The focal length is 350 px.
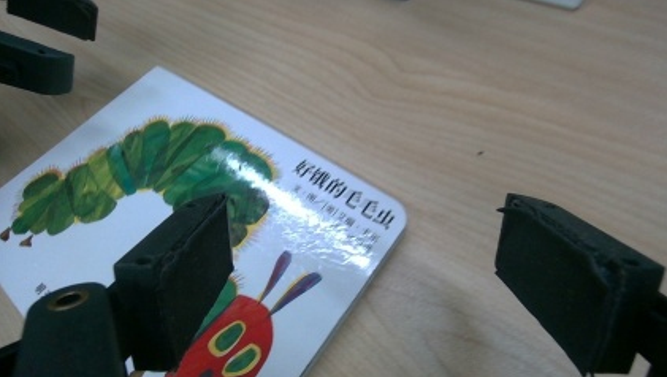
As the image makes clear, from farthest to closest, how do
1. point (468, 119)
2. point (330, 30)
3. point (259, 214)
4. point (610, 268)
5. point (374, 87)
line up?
point (330, 30) → point (374, 87) → point (468, 119) → point (259, 214) → point (610, 268)

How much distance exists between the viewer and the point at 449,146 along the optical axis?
16.9cm

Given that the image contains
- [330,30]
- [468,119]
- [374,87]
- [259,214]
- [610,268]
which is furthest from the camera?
[330,30]

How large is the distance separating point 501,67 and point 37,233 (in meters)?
0.25

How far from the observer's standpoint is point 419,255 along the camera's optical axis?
0.14 meters

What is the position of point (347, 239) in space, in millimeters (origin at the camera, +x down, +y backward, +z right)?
(21, -140, 6)

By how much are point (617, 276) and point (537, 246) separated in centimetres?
1.8

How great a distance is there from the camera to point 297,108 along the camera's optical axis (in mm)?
197

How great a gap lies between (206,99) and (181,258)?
0.476 feet

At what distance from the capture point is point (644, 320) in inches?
2.39

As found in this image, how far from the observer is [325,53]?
21.9 cm

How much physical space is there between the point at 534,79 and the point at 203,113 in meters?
0.18

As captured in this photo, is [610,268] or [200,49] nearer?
[610,268]

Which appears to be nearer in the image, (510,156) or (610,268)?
(610,268)

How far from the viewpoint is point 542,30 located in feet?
0.66

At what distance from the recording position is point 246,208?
0.15m

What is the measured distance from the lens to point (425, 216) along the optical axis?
0.15 m

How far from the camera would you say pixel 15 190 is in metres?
0.17

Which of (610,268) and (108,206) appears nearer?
(610,268)

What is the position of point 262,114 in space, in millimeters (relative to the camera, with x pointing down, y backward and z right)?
(-42, -199, -41)

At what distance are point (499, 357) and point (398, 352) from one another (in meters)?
0.04

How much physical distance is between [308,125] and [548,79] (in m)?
0.13

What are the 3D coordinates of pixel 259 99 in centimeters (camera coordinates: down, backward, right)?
(-5.3, -20.5, -4.4)
